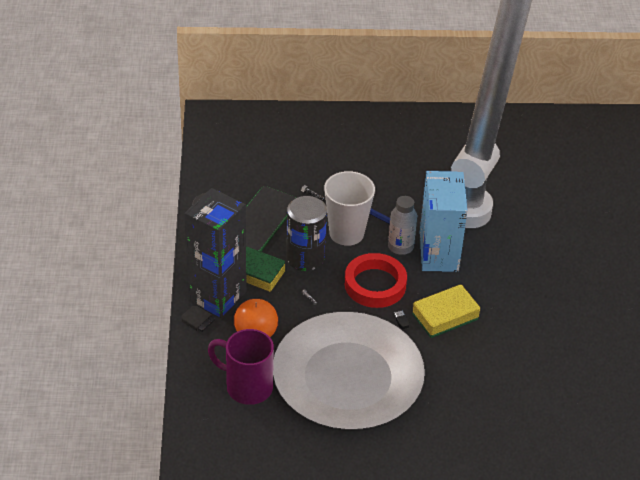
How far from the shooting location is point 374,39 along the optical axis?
8.779 ft

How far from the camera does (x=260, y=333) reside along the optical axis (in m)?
2.224

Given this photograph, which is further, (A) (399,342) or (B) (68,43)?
(B) (68,43)

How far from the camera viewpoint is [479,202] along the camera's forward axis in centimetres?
252.0

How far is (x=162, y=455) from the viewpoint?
216.9cm

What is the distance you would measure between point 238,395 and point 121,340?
1.276 meters

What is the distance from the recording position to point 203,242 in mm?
2268

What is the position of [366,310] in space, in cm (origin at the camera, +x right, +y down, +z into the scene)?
(7.8, 11.8, 239.2)

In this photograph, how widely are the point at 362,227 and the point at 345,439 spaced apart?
43.0cm

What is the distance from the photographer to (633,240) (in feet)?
8.306

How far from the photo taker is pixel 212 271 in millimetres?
2302

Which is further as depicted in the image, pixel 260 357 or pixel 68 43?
pixel 68 43

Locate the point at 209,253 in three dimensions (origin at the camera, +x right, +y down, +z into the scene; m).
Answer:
(-0.176, 0.021, 2.277)

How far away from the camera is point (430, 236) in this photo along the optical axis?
2402 millimetres

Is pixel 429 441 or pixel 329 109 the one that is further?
pixel 329 109

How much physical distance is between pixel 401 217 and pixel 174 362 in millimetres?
461

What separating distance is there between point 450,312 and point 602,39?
0.676m

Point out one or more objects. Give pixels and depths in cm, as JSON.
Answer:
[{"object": "can", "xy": [306, 233], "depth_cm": 238.3}]
